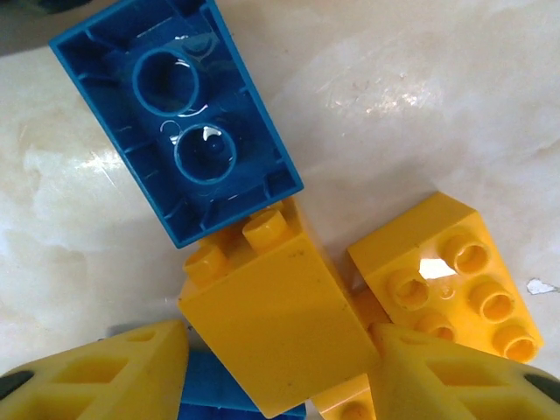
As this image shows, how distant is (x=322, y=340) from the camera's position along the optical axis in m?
0.08

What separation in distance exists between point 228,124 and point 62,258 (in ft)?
0.22

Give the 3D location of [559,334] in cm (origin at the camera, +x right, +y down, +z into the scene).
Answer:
(9.7, 4.2, 11.6)

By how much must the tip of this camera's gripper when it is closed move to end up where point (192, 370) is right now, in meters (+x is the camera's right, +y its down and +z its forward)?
(-0.024, 0.011, 0.004)

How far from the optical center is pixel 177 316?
110 mm

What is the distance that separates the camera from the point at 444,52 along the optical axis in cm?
8.8

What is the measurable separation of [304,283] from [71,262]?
0.07m

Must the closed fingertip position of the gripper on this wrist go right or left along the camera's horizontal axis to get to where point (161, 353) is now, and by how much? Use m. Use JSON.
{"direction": "left", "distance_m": 0.025}

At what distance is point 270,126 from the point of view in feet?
0.23

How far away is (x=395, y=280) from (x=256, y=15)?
0.07 m

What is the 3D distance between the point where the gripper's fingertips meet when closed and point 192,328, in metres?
0.03

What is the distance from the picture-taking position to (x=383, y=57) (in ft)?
0.29

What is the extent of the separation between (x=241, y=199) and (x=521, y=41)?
83 millimetres

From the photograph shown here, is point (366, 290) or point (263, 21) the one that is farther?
point (366, 290)

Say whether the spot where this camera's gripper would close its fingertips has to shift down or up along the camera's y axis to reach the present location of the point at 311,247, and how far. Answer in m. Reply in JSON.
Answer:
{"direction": "up", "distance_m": 0.027}

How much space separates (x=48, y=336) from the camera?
0.362ft

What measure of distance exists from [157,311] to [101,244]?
0.089 feet

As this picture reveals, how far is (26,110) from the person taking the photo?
0.293ft

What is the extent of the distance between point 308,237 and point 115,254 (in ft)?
0.21

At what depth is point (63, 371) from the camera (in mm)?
64

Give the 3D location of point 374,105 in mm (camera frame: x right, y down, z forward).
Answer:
(27, -29, 92)

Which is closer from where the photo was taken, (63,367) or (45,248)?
(63,367)

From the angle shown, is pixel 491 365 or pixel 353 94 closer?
pixel 491 365

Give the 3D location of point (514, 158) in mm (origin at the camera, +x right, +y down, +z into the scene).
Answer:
(69, -15, 98)

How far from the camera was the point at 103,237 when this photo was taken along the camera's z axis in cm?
10.1
